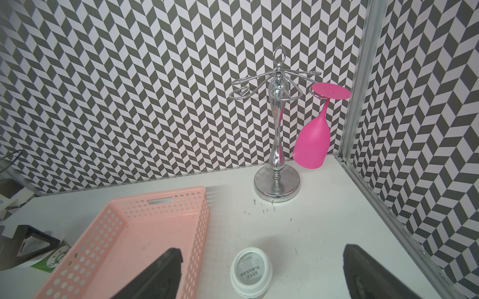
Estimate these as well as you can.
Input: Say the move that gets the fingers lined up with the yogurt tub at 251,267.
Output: Move 0.4 cm left and 21.4 cm down to align with the yogurt tub at 251,267.
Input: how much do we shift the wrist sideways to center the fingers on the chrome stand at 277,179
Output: Maybe 7.5 cm right.
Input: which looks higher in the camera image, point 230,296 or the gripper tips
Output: In the camera image, the gripper tips appear higher than point 230,296.
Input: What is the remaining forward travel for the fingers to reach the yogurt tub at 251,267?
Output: Roughly 12.5 cm.
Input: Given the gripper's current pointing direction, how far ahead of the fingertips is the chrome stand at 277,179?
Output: 37.3 cm from the fingertips.
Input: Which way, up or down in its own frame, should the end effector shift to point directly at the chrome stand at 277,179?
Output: To aim directly at the chrome stand at 277,179, the end effector must shift, in its own frame, down.
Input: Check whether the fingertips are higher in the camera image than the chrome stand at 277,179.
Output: No.
